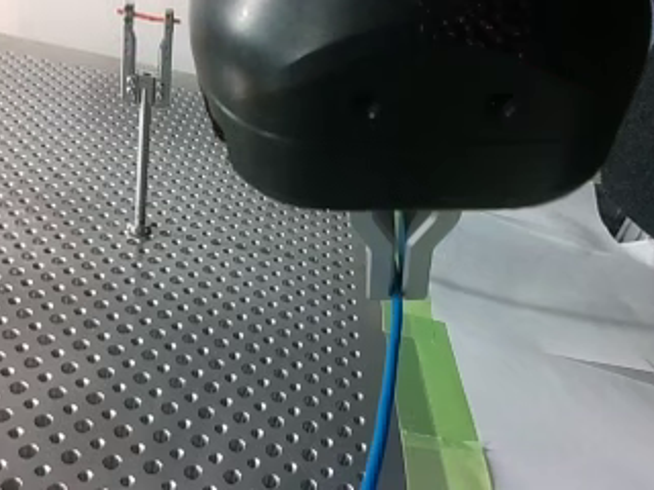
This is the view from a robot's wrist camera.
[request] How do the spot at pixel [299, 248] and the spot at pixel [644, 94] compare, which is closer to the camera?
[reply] spot at pixel [299, 248]
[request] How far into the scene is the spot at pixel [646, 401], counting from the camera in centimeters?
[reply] 45.4
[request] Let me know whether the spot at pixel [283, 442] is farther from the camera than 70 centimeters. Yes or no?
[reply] No
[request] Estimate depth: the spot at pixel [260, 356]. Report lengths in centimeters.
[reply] 40.0
